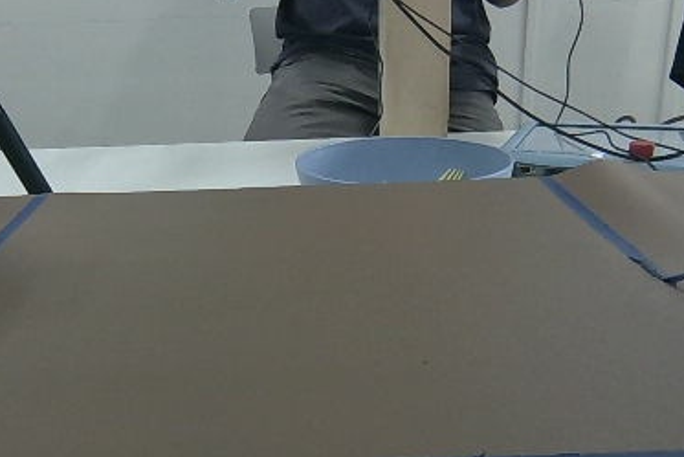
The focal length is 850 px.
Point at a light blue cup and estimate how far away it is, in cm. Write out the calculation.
Location: (378, 158)
Edge pixels: (295, 161), (510, 156)
Size in the image = √((510 − 295)² + (161 − 156)²) = 215 px
Real size ≈ 19.7 cm
Distance from the camera = focal length × real size / size in the image = 850 × 19.7 / 215 = 77.9 cm
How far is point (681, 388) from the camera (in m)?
0.356
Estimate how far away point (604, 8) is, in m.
2.451
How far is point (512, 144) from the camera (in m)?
1.129
